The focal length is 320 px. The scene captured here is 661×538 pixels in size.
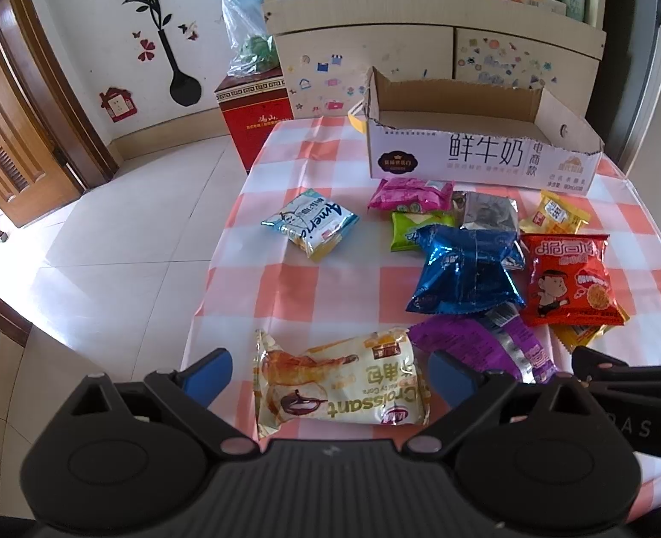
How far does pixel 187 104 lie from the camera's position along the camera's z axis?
0.96 m

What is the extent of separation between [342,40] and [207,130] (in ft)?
2.76

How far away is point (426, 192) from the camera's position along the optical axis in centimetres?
28.4

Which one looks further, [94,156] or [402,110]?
[94,156]

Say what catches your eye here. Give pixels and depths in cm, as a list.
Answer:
- croissant pack (341, 382): 18.9 cm

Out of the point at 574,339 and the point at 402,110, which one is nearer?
the point at 574,339

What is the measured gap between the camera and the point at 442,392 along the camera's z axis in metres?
0.12

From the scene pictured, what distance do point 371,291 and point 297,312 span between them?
0.216 ft

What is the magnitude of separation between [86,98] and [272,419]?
1.39 m

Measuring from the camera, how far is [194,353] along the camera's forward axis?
10.46 inches

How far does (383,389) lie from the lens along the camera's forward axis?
19.2cm

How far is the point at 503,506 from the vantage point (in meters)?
0.04

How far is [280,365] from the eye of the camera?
0.20m

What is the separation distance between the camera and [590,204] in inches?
11.55

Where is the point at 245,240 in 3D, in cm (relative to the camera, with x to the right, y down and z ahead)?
(-9.0, -3.1, 32.9)

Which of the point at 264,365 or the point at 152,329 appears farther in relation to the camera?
the point at 152,329

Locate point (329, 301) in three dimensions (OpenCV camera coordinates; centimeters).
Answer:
(-0.1, 2.8, 27.3)

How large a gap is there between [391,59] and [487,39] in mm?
153
